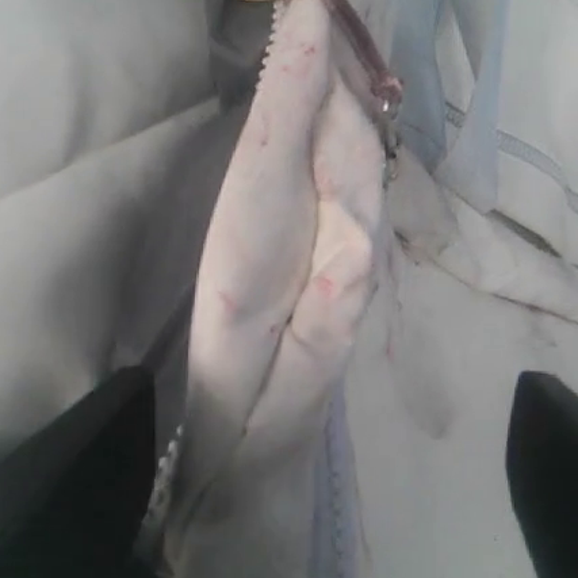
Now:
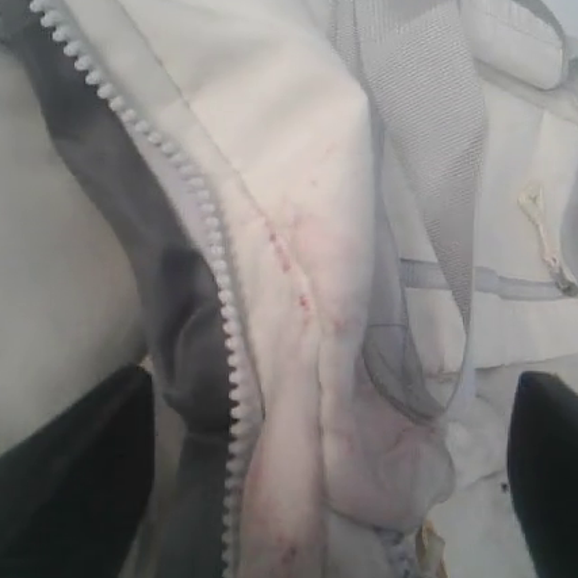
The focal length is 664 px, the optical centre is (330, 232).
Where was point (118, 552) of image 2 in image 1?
on the gripper
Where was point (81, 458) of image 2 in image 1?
on the gripper
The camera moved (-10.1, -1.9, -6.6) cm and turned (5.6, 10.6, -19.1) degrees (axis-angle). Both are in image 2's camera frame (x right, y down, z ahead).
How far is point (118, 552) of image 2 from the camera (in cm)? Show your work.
In image 1: it moves with the camera, so can't triangulate
Depth ≈ 10.1 cm
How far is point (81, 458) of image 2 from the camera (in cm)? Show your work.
In image 1: it moves with the camera, so can't triangulate
Depth ≈ 8.6 cm
